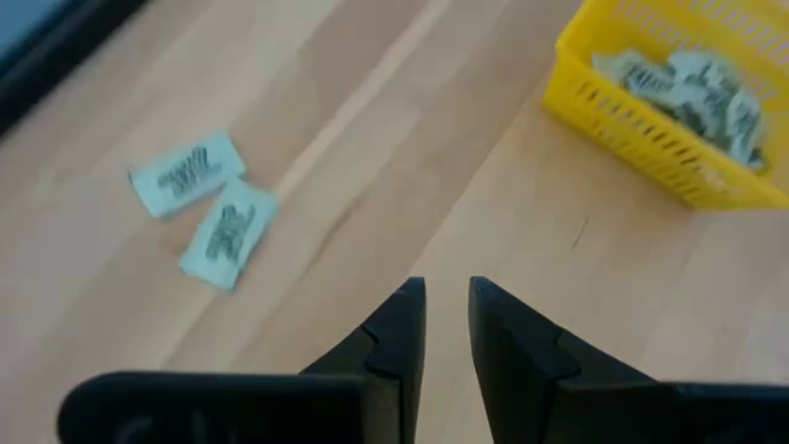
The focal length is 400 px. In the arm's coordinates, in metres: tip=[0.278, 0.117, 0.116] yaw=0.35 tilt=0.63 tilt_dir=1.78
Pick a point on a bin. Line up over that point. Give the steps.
Bin: at (672, 104)
Spot straight below the gripper: (395, 318)
Gap right in the image ≈ 0.166 m
Gap up in the image ≈ 0.127 m
Image right, in the arm's axes = (cos(yaw), sin(yaw)) = (cos(0.35), sin(0.35)) = (0.939, 0.343)
Image up, in the arm's axes = (-sin(yaw), cos(yaw)) = (-0.343, 0.939)
Move = gap right × image right + gap up × image up = 0.166 × (0.939, 0.343) + 0.127 × (-0.343, 0.939) = (0.112, 0.176) m
New position = tip + move = (0.278, 0.117) + (0.112, 0.176) = (0.390, 0.293) m
Distance to move = √(0.112² + 0.176²) = 0.209 m
Lined up already (within 0.02 m)? 0.209 ≥ 0.02, so no
